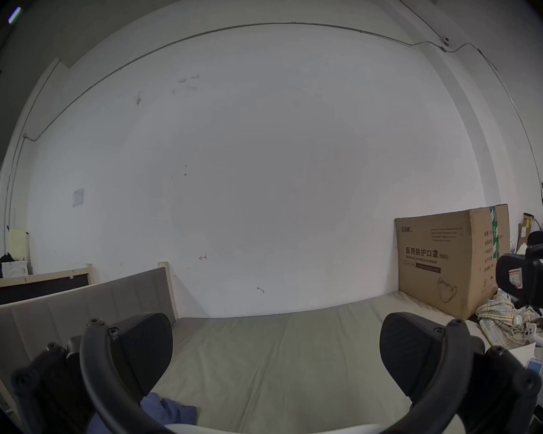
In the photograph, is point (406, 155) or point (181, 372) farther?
point (406, 155)

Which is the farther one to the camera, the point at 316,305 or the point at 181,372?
the point at 316,305

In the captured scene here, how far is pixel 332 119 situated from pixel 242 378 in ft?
4.797

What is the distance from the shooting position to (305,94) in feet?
3.716

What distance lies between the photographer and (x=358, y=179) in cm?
106.7

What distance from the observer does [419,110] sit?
1.085 m

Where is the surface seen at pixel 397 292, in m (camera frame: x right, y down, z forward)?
(0.827, 0.492, 0.965)

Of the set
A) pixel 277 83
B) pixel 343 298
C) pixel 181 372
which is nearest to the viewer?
pixel 181 372

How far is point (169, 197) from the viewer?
110.0cm

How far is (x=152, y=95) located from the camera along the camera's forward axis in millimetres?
1198

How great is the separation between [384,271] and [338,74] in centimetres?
152.3

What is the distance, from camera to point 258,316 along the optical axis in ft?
3.286

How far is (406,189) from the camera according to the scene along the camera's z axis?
104.9 centimetres

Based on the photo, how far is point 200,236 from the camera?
107.0 centimetres

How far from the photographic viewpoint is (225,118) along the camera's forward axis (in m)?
1.137

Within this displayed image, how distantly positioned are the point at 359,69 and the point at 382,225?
1.330 m

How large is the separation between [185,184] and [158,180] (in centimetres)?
23.1

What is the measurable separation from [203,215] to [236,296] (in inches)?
20.82

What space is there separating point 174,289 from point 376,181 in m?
1.478

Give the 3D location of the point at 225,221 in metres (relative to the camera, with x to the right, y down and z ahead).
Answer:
(-0.269, 0.027, 1.072)

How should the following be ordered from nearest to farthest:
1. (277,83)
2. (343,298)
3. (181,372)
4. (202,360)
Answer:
(181,372) < (202,360) < (343,298) < (277,83)

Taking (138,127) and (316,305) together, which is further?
(138,127)

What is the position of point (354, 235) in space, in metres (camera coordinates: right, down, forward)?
(0.500, 0.108, 1.040)
